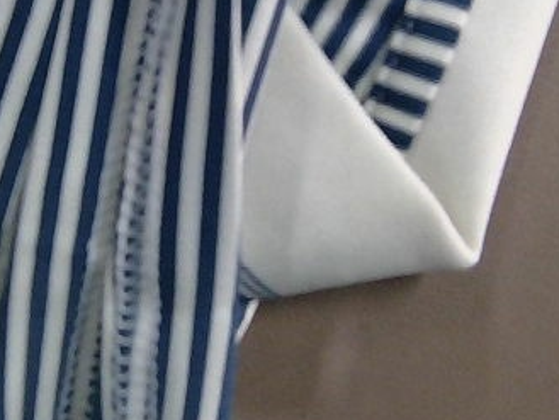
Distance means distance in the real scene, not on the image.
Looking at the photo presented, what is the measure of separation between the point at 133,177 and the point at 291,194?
28 millimetres

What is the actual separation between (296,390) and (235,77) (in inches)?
2.61

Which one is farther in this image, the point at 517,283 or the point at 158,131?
the point at 517,283

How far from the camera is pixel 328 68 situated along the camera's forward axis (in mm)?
137

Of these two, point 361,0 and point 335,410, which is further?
point 335,410

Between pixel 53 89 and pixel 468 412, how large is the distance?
0.106m

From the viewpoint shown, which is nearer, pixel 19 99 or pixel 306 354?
pixel 19 99

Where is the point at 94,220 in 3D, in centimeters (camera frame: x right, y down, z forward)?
(-3.1, 0.2, 12.9)

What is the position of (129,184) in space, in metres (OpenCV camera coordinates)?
(-0.024, -0.004, 0.126)

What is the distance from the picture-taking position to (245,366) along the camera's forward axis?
15.3 centimetres

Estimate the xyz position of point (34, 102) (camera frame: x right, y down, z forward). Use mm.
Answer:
(-40, -17, 125)

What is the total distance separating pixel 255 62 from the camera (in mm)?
130

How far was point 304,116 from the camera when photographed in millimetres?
136

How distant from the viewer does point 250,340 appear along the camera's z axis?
153mm

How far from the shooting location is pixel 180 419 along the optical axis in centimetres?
13.4

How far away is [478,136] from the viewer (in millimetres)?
147

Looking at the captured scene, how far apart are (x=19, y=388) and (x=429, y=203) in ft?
0.252

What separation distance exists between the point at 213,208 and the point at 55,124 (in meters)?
0.029

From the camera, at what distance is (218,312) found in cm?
12.9

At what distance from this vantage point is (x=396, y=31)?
14.1 cm
